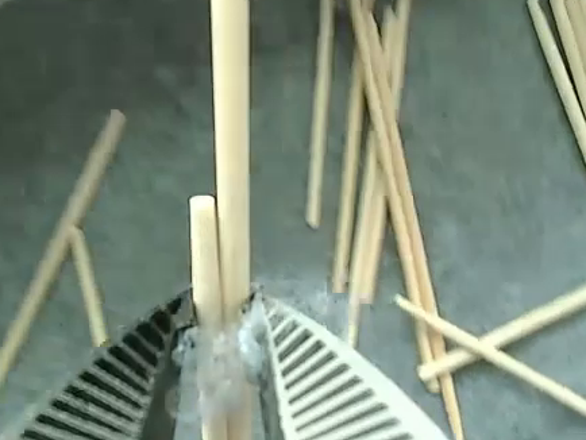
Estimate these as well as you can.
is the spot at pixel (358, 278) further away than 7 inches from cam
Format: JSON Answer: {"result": true}
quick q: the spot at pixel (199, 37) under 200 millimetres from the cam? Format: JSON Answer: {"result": false}
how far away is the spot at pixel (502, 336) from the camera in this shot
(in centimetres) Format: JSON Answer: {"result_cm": 28.7}
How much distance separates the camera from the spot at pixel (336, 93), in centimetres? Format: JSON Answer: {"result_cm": 30.9}
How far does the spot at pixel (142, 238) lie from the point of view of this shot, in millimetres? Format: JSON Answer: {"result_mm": 298}
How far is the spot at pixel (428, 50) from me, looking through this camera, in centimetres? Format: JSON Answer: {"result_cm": 31.0}
